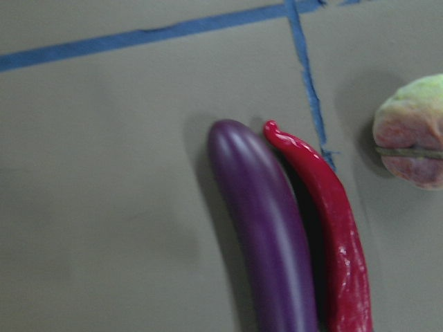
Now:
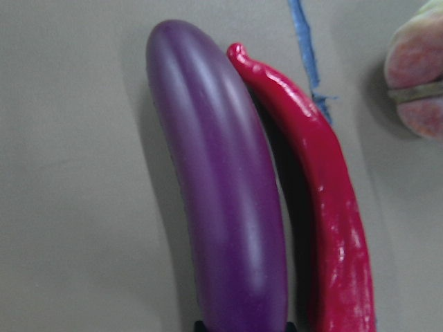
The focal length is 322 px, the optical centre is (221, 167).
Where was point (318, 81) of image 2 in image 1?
[325, 139]
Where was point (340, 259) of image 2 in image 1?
[348, 272]
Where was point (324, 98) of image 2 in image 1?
[330, 153]
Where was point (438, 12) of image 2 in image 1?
[412, 105]
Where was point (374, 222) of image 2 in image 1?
[366, 239]
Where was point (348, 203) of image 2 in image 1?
[352, 232]
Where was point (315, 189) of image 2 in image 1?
[328, 224]
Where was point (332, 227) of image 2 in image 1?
[341, 251]
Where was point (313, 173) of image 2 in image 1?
[327, 214]
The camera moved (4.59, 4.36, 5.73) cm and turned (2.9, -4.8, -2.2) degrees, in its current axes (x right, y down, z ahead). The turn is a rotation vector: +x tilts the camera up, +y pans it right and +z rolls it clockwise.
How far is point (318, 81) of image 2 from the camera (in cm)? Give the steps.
In image 1: (325, 139)
Lens distortion: small
Corrected for the turn = (325, 139) rotated by (-2.9, 4.8, 2.2) degrees = (356, 159)
Parallax in y = 159 - 81 = 78 px
Pixels from centre = 159 - 167 = -8 px
Depth = (focal length * move down - pixels from centre * move ahead) / parallax = (322 * 4.36 - (-8) * 5.73) / 78 = (1403.92 - (-45.84)) / 78 = 1449.76 / 78 = 18.6 cm
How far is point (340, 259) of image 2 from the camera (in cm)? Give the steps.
In image 1: (348, 272)
Lens distortion: small
Corrected for the turn = (348, 272) rotated by (-2.9, 4.8, 2.2) degrees = (378, 300)
Parallax in y = 300 - 259 = 41 px
Pixels from centre = 300 - 167 = 133 px
Depth = (focal length * move down - pixels from centre * move ahead) / parallax = (322 * 4.36 - 133 * 5.73) / 41 = (1403.92 - 762.09) / 41 = 641.83 / 41 = 15.7 cm
